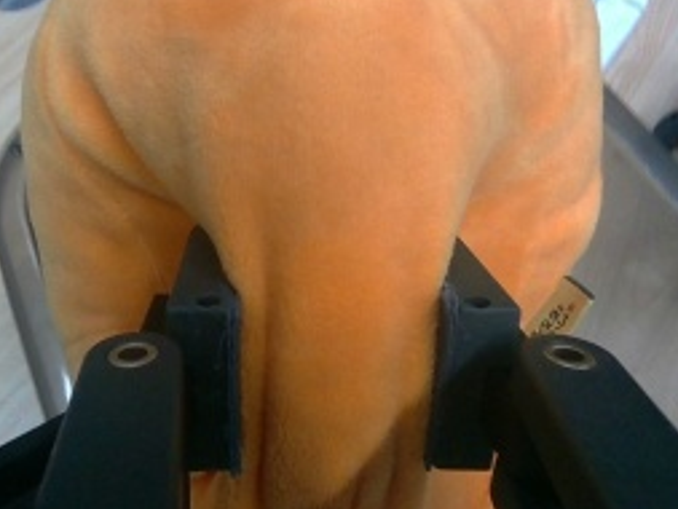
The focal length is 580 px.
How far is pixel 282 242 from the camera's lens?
0.082 metres

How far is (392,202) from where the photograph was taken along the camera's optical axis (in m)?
0.082

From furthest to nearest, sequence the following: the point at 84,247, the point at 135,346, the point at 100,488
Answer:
the point at 84,247 → the point at 135,346 → the point at 100,488

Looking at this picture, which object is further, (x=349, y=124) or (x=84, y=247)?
(x=84, y=247)

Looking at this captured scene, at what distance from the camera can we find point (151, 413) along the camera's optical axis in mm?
61

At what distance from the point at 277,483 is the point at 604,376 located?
4.8 cm

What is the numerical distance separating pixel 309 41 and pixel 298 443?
2.27 inches

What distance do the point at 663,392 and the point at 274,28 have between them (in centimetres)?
25.6

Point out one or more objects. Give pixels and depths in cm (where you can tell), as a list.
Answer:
- round orange plush toy (325, 124): 7.9 cm
- small tan tag (561, 312)

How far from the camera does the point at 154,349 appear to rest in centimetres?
7.3

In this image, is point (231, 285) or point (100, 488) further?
point (231, 285)

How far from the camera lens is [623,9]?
0.351 metres

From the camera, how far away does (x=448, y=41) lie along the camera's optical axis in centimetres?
8.5

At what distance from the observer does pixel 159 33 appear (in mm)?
81

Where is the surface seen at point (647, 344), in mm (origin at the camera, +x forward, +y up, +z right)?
(276, -40, 134)

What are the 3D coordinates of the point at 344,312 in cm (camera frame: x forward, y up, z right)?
(8.2, -0.8, 0.0)

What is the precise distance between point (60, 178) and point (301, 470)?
62mm

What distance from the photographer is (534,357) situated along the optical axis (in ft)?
0.257
